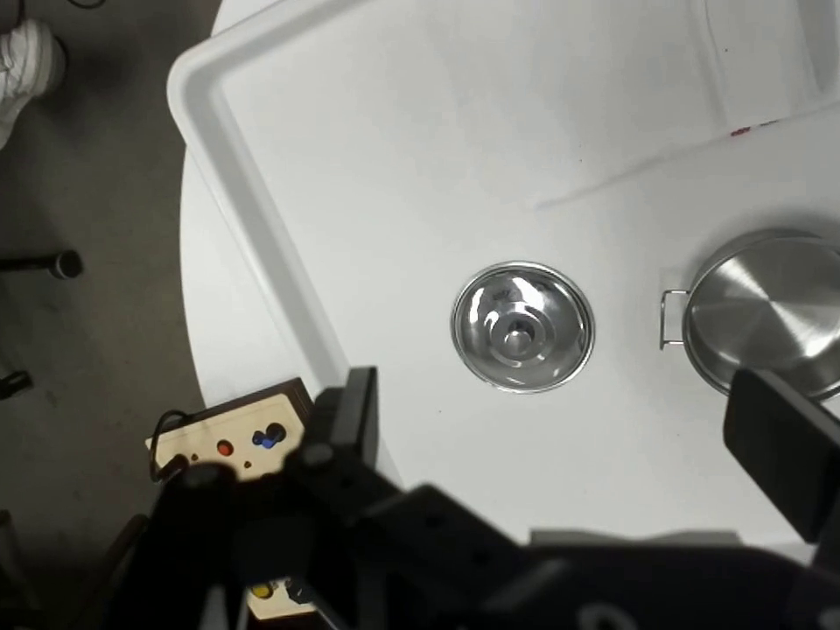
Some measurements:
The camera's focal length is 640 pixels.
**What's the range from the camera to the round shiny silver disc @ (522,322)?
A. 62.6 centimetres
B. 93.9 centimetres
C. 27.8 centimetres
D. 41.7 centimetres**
D

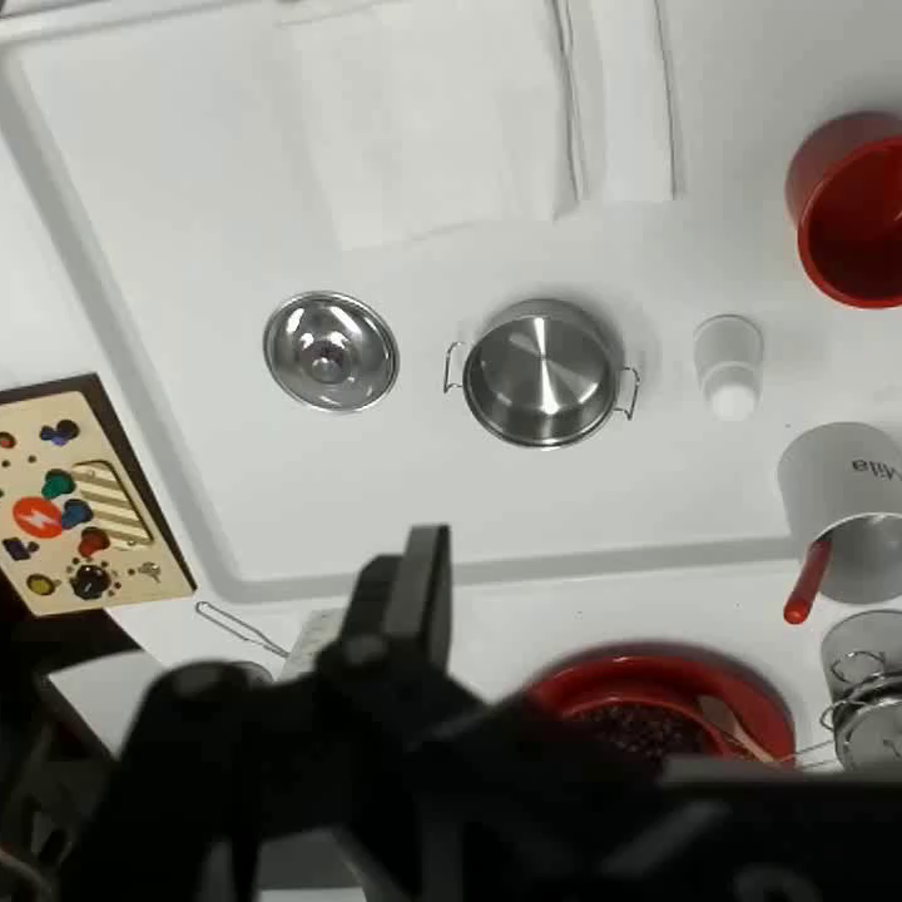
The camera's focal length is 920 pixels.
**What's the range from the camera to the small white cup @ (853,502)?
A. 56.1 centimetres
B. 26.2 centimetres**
A

